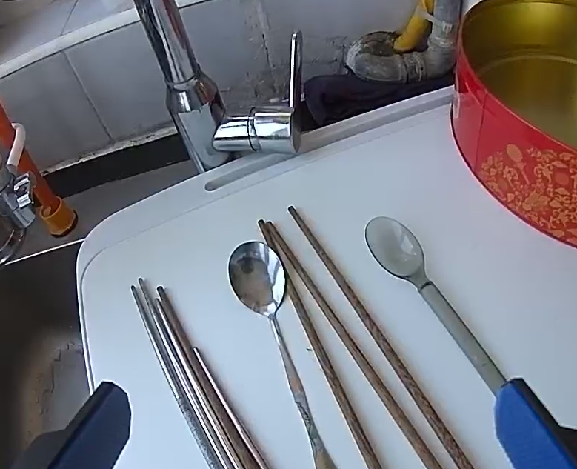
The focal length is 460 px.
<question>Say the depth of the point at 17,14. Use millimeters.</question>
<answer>451</answer>
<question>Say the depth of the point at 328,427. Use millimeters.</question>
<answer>251</answer>
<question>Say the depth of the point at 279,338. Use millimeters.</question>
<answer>290</answer>
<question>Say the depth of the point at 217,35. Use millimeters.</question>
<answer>423</answer>
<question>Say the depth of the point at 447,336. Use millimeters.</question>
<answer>270</answer>
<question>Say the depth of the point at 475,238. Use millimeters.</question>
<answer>308</answer>
